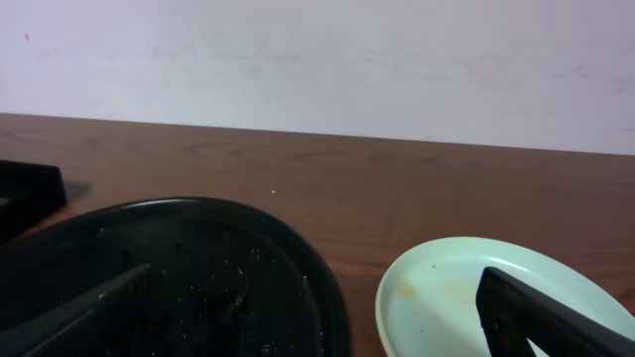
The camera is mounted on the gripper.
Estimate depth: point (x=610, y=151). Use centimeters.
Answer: 54.1 centimeters.
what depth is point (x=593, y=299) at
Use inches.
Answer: 10.5 inches.
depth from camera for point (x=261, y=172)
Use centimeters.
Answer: 52.2 centimeters.
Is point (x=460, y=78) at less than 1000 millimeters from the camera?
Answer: Yes.
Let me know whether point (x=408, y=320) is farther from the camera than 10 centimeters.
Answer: Yes.
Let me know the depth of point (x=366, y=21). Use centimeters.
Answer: 51.1 centimeters.
